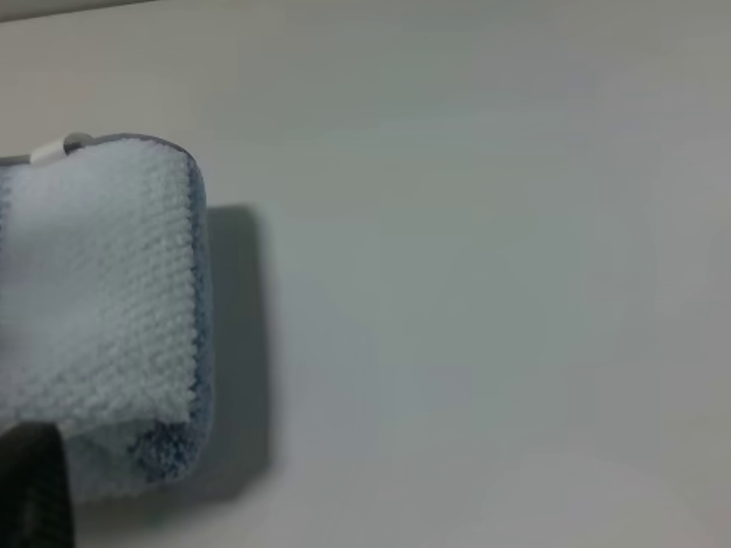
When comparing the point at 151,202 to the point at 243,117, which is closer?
the point at 151,202

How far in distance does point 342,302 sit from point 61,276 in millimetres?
138

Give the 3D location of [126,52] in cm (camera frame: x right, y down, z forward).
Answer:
(-16.5, -15.3, 62.2)

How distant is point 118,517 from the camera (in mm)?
410

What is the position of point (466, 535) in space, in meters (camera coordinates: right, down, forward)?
(0.043, 0.111, 0.385)

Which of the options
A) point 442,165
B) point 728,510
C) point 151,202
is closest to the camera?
point 728,510

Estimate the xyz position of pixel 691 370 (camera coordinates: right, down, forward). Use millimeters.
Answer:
(152, 45, 420)

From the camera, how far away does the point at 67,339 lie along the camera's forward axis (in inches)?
15.25

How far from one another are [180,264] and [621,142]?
0.261 meters

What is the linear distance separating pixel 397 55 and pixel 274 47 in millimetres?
85

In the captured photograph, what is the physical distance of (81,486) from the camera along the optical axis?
39.8 cm

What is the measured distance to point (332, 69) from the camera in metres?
0.585

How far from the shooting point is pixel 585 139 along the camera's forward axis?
520mm

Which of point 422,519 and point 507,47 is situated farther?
point 507,47

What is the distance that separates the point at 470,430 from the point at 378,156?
188 millimetres

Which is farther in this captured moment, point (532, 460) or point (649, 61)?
point (649, 61)

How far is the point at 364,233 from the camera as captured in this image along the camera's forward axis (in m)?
0.496

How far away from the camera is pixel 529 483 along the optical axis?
0.396 meters

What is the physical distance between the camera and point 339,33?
608mm

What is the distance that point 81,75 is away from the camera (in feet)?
2.006

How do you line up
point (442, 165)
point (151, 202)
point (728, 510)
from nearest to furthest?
point (728, 510) < point (151, 202) < point (442, 165)

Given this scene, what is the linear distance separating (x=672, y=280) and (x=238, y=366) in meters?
0.223

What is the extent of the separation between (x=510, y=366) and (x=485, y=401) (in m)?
0.023
